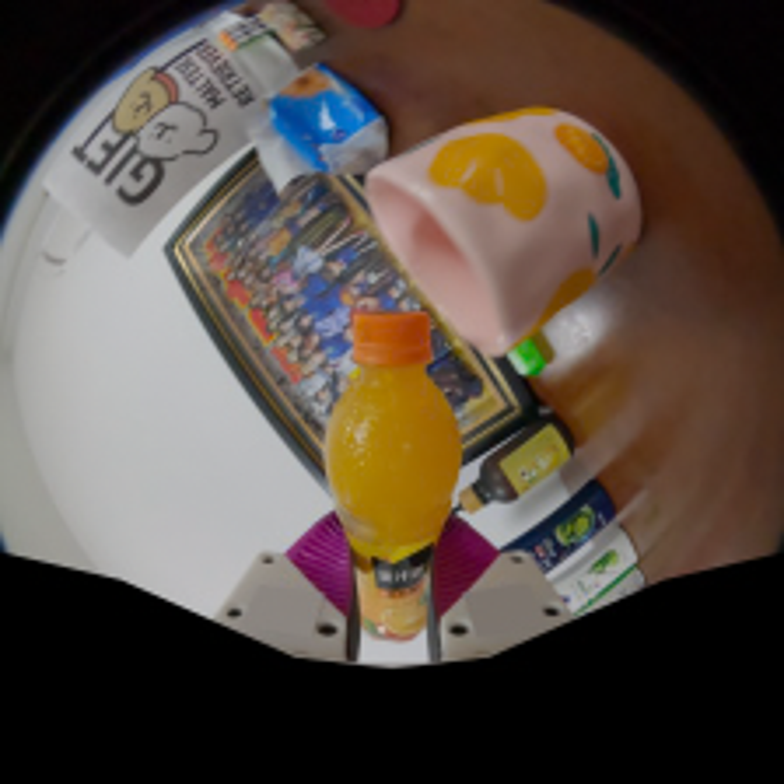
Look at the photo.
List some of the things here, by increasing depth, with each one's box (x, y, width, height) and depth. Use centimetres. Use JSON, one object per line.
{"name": "pink ceramic cup", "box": [368, 108, 272, 249], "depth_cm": 7.1}
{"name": "green plastic object", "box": [508, 340, 38, 38], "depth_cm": 30.9}
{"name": "brown bottle", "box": [458, 413, 116, 101], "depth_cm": 35.3}
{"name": "framed picture", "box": [164, 154, 372, 329], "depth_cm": 41.4}

